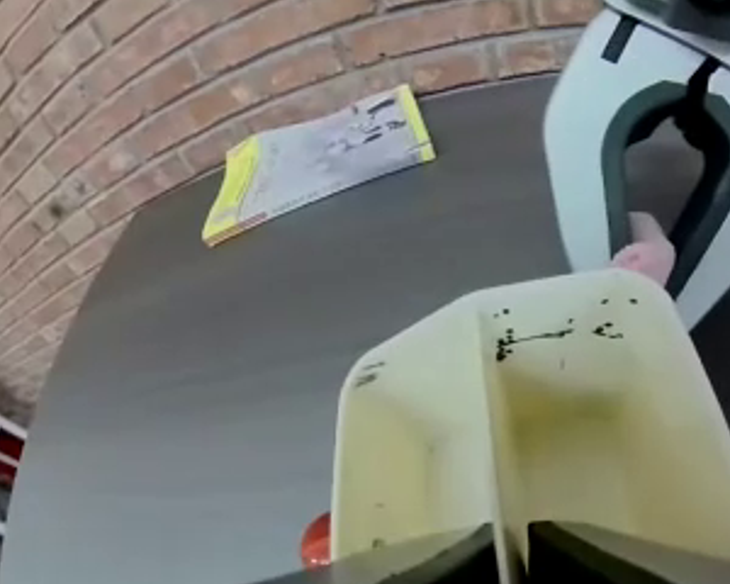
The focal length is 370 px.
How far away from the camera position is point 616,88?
0.088 metres

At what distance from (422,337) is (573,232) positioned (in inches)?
2.40

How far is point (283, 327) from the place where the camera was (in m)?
0.296

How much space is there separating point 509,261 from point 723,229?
0.166 metres

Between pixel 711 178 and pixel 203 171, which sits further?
pixel 203 171

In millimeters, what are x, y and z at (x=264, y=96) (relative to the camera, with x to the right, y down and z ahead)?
(-154, -273, 528)

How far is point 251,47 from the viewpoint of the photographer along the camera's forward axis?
479 mm

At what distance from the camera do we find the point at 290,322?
0.296 m

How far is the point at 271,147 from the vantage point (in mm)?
520

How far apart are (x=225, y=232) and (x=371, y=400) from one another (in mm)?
344

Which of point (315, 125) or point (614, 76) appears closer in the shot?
point (614, 76)

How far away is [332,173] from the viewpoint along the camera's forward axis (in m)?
0.402

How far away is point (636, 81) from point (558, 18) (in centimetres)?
44.5

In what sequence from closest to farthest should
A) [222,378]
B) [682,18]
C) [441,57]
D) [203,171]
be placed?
[682,18]
[222,378]
[441,57]
[203,171]

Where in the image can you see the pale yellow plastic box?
(565, 434)

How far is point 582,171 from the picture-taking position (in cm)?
10.0

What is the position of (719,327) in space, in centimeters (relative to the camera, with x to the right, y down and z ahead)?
(19.6, 1.5, 14.3)

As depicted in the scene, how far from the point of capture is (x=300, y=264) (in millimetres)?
338
